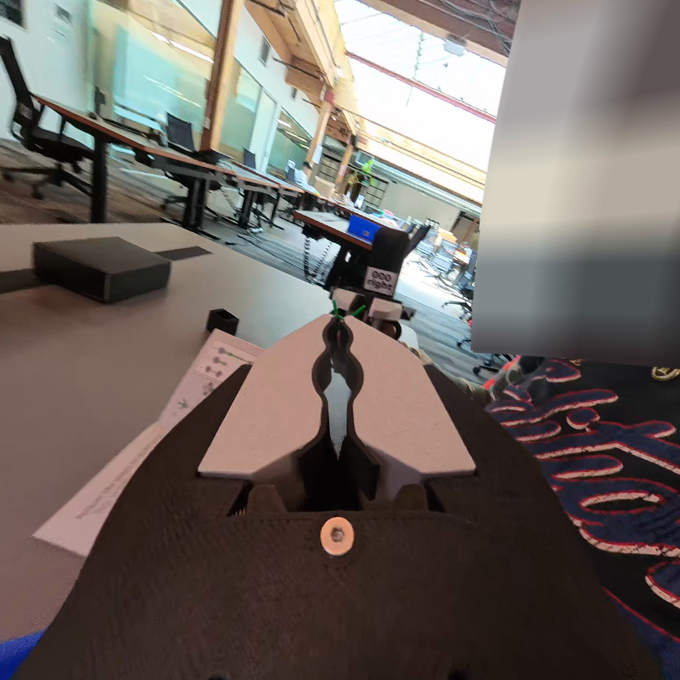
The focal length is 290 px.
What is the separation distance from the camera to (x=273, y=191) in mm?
4089

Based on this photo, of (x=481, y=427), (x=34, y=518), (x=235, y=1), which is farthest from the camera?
(x=235, y=1)

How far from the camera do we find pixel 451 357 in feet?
9.507

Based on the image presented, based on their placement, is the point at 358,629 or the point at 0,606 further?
the point at 0,606

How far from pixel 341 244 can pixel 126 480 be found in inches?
71.81

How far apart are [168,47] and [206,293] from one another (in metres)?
6.061

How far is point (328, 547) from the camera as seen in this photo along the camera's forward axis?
0.161ft

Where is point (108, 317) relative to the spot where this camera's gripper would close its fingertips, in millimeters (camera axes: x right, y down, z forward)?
(-295, -19, 220)

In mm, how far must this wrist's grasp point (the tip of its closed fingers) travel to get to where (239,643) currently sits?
117

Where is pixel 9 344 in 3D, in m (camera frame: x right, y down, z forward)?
(-0.319, 0.004, 0.275)

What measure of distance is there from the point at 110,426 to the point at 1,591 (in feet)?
0.370

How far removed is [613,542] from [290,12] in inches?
266.21

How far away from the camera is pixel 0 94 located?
327.0cm

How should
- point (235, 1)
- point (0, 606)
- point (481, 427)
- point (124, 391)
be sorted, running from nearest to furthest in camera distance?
point (481, 427) → point (0, 606) → point (124, 391) → point (235, 1)

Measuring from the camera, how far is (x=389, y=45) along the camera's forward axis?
463.9 cm

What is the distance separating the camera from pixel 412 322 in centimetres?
339.0

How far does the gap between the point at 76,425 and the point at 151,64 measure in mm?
6267

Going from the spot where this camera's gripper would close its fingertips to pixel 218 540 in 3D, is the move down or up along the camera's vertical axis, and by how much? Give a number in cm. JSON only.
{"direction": "down", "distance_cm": 4.4}

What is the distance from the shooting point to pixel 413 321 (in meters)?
3.448

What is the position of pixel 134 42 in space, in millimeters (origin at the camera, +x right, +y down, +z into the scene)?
(-2846, -4122, 3955)

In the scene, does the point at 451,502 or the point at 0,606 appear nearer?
the point at 451,502

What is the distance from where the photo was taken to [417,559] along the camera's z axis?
1.83 inches

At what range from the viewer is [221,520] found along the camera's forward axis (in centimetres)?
5.2

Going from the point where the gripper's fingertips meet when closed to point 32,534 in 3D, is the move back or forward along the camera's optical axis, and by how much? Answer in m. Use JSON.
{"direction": "forward", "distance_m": 0.027}

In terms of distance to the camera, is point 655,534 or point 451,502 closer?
point 451,502

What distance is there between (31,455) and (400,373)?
27.4 centimetres

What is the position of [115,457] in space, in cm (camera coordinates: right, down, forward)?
(-17.5, 9.2, 22.2)
